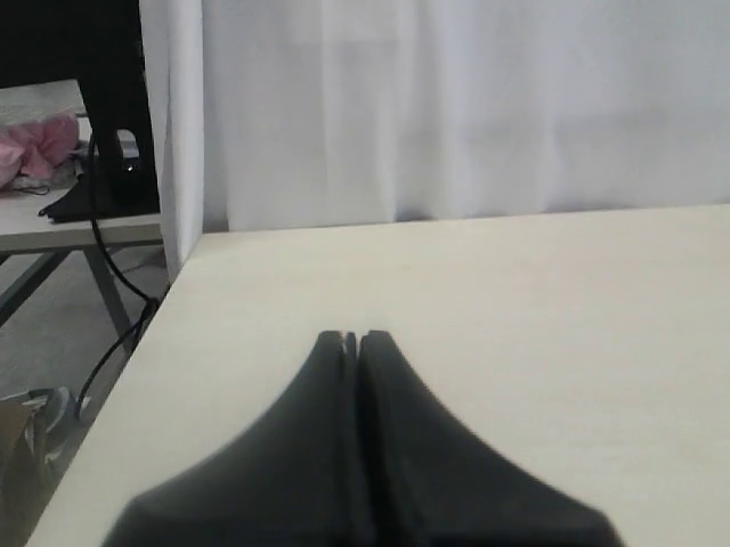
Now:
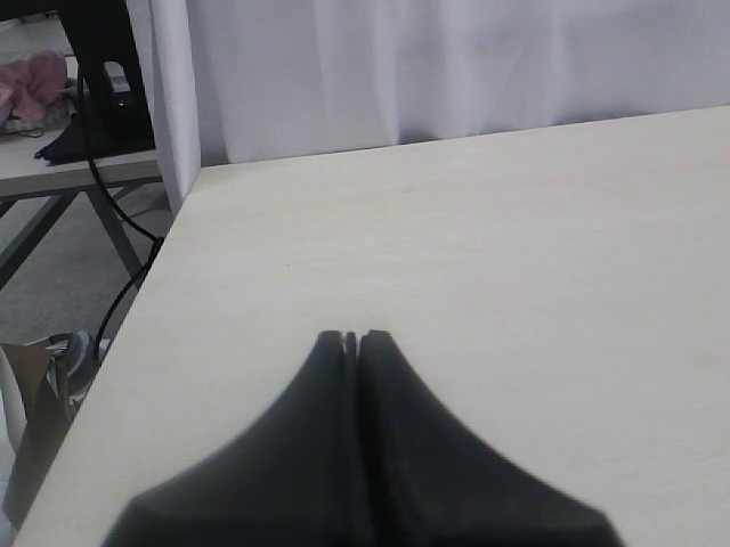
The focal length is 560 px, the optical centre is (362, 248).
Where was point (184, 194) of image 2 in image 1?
[183, 258]
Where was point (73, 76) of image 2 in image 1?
[84, 139]
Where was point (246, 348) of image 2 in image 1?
[234, 422]
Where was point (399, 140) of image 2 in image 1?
[396, 218]
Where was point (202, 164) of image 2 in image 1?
[204, 230]
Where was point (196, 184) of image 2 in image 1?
[196, 249]
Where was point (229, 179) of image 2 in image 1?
[230, 246]
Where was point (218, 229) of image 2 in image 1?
[214, 297]
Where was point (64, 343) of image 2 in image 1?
[43, 399]
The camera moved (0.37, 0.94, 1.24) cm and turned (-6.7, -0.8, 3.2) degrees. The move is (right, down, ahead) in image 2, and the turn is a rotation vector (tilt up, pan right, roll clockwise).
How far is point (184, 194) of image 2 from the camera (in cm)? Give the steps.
In image 1: (183, 258)
Lens distortion: small
Without the rotation = (183, 258) rotated by (6.7, 0.8, -3.2) degrees = (190, 202)
Parallax in y = 202 - 194 = 8 px, too small to triangulate
Depth: about 64.6 cm
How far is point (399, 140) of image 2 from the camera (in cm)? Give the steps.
In image 1: (396, 218)
Lens distortion: small
Without the rotation = (396, 218) rotated by (6.7, 0.8, -3.2) degrees = (401, 149)
Parallax in y = 149 - 140 = 9 px, too small to triangulate
Depth: about 68.8 cm
